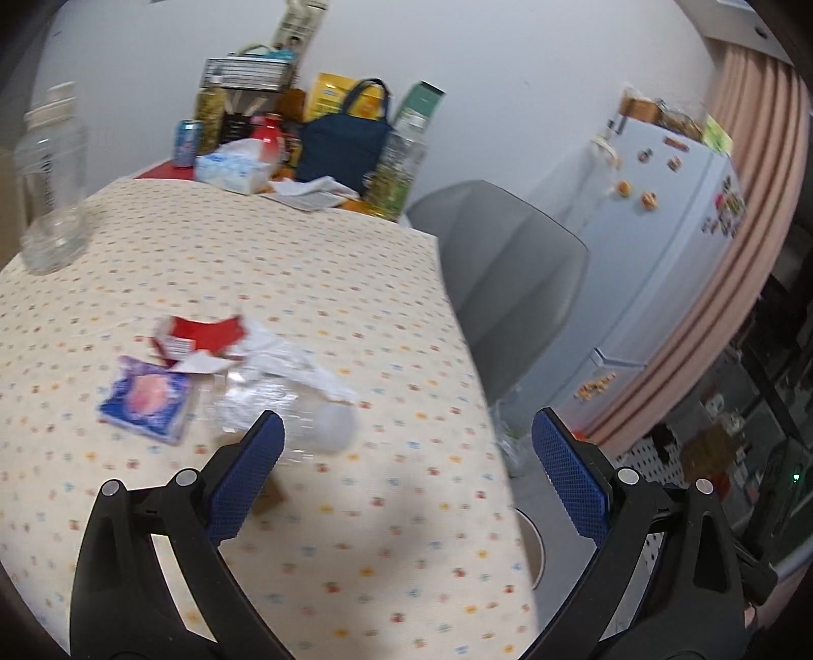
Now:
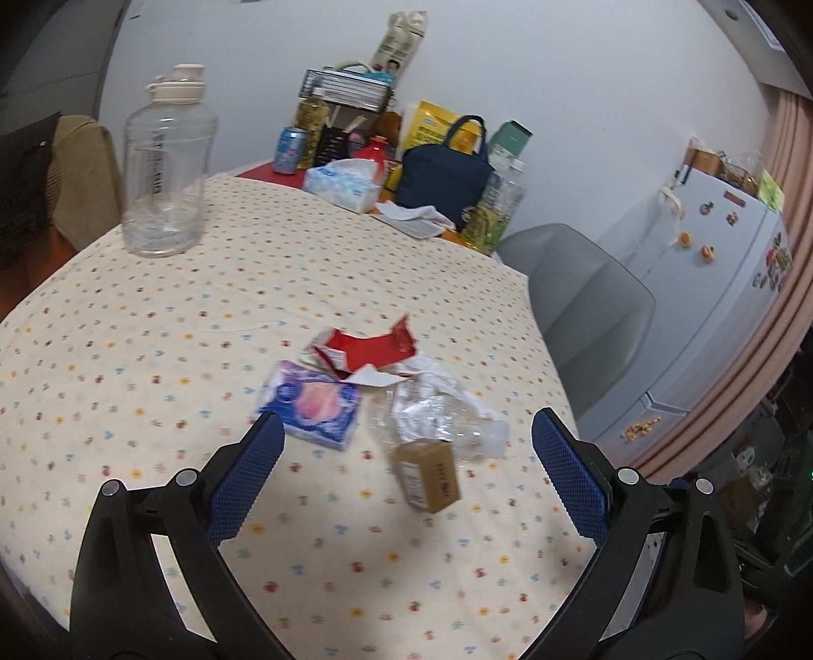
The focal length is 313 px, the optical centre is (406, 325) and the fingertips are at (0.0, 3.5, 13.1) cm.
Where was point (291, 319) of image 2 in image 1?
[148, 313]
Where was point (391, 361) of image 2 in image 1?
[227, 344]
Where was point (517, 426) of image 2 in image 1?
[394, 406]
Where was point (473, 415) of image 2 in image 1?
[323, 397]
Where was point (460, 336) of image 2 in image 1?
[333, 308]
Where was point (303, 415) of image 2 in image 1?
[131, 410]
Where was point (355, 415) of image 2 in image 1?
[185, 405]
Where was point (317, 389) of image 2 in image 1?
[146, 381]
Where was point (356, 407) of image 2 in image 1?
[185, 398]
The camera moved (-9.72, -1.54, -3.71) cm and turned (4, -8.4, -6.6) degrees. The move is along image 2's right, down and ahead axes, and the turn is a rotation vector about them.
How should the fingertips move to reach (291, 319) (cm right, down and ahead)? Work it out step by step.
In image 1: (148, 313)
Lens distortion: too large to triangulate
Depth by eye ≈ 30.0 cm
Right of the camera ≈ -11.5 cm
Down from the camera ≈ -0.6 cm
From the fingertips = (right, down, depth) - fingertips = (-11.5, -0.6, 30.0) - (0.0, 3.5, 13.1) = (-11.5, -4.1, 16.9) cm
Would the fingertips close on that exact spot? no
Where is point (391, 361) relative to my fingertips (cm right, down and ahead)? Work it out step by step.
In image 1: (227, 344)
Lens distortion: too large to triangulate
Depth by eye ≈ 27.4 cm
Right of the camera = (x - centre x) * depth / focal length = (391 - 406) * 27.4 / 313 = -1.3 cm
Down from the camera = (y - centre y) * depth / focal length = (361 - 325) * 27.4 / 313 = 3.2 cm
From the fingertips = (right, down, depth) - fingertips = (-1.3, 3.2, 27.4) - (0.0, 3.5, 13.1) = (-1.3, -0.3, 14.3) cm
Would the fingertips close on that exact spot? no
